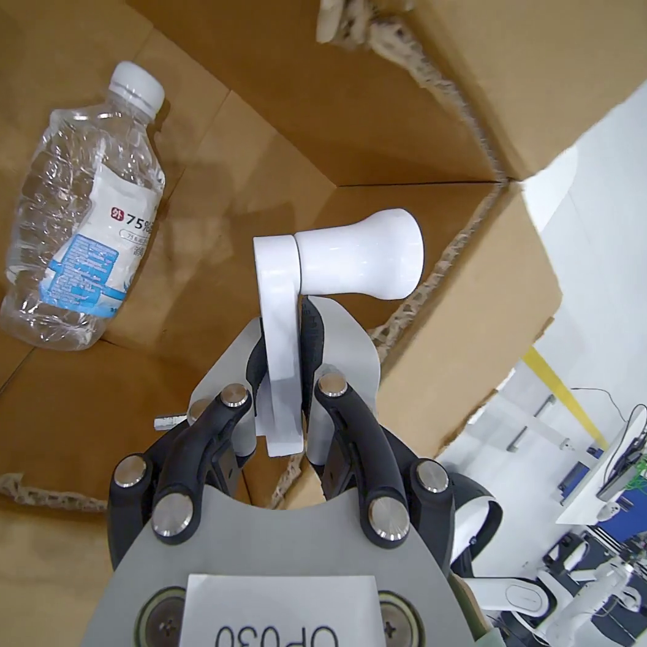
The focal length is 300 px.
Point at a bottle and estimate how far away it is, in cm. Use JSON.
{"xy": [81, 214], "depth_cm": 17.7}
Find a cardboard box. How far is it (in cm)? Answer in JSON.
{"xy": [378, 92], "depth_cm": 12.6}
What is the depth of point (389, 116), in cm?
13.6
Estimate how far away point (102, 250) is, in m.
0.18
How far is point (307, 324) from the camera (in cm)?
11.2
